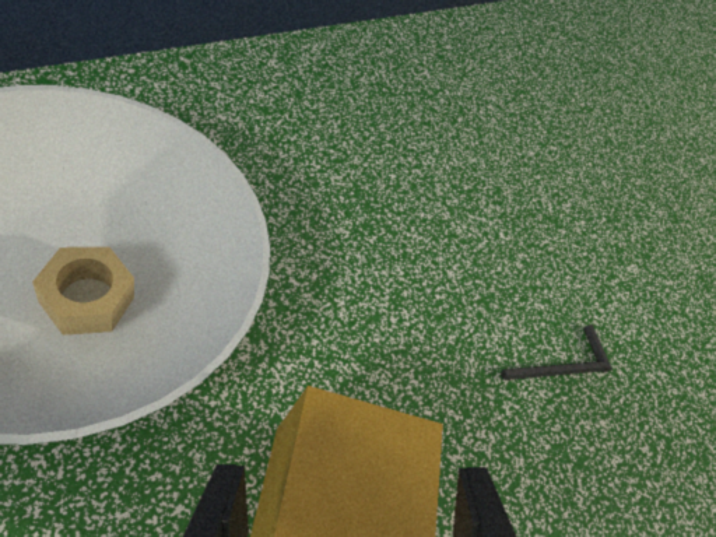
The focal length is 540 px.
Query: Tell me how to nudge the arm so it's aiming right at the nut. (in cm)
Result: Just 11.7 centimetres to the left and 3.3 centimetres up.
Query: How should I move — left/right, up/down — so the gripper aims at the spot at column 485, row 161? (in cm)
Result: That's 9.3 centimetres to the right and 5.5 centimetres up.
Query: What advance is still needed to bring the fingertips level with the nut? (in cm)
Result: 9.7 centimetres.
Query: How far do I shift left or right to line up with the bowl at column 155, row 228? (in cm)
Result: Close to 9.6 centimetres to the left.
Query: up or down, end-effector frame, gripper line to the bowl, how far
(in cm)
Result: 4.1 centimetres up.
